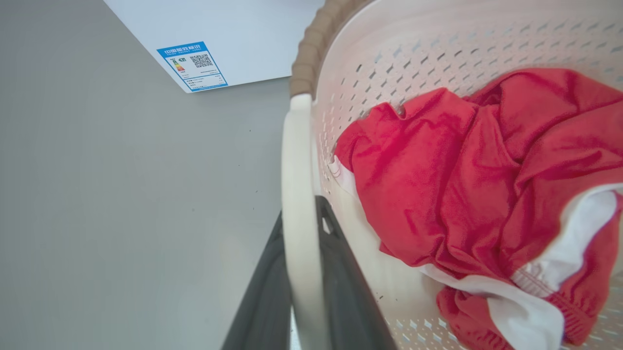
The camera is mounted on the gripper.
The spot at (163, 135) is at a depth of 26 cm.
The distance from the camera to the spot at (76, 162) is 26 cm.
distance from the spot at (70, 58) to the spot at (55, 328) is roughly 31 cm
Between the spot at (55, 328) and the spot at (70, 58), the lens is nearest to the spot at (55, 328).
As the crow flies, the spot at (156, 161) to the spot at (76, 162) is 9 cm.
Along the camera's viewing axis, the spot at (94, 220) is 25 cm out.
